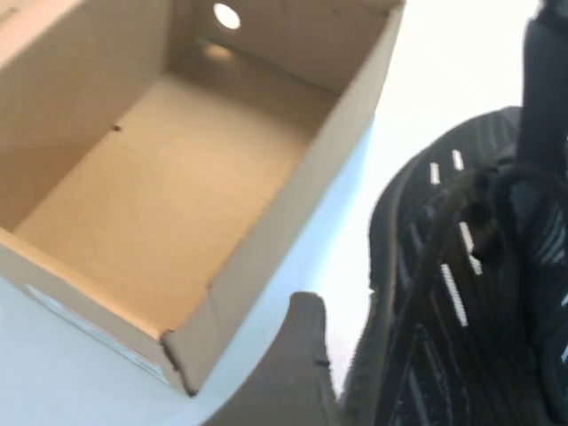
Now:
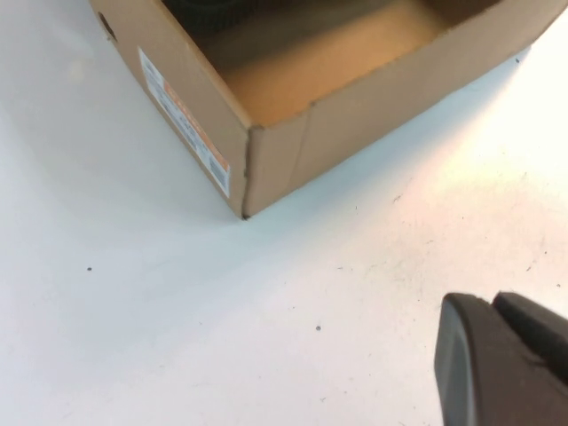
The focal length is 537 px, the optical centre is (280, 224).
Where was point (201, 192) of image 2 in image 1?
[142, 386]
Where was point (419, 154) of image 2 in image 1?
[327, 255]
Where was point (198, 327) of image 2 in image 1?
out of view
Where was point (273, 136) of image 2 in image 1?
[184, 331]
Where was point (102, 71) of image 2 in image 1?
[2, 310]
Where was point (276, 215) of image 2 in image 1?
[222, 375]
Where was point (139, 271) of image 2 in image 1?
out of view
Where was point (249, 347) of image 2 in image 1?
out of view
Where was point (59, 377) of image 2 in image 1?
out of view
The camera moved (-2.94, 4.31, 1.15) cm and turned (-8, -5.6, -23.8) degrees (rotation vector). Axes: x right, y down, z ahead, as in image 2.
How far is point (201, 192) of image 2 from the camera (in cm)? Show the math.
Same point in image 1: (142, 386)
Lens distortion: small
Corrected for the turn = (142, 386) rotated by (8, 5.6, 23.8) degrees = (162, 251)
Shift in y = 251 − 192 = 59 px
Pixels from centre = 251 − 224 = 27 px
Depth = (focal length × move down − pixels from centre × move ahead) / shift = (537 × 4.31 − 27 × 1.15) / 59 = (2314.47 − 31.05) / 59 = 2283.42 / 59 = 38.7 cm
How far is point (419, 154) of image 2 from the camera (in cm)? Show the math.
Same point in image 1: (327, 255)
Lens distortion: small
Corrected for the turn = (327, 255) rotated by (8, 5.6, 23.8) degrees = (378, 209)
Shift in y = 209 − 154 = 55 px
Pixels from centre = 209 − 224 = -15 px
Depth = (focal length × move down − pixels from centre × move ahead) / shift = (537 × 4.31 − (-15) × 1.15) / 55 = (2314.47 − (-17.25)) / 55 = 2331.72 / 55 = 42.4 cm
